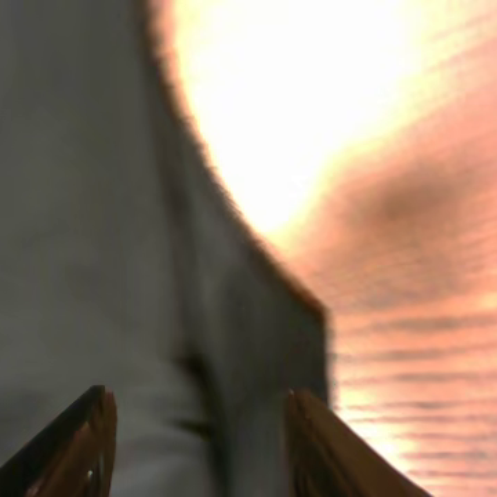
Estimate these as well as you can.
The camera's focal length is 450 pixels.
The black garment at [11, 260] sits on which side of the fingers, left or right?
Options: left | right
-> left
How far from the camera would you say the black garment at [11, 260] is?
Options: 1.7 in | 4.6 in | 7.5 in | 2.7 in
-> 7.5 in
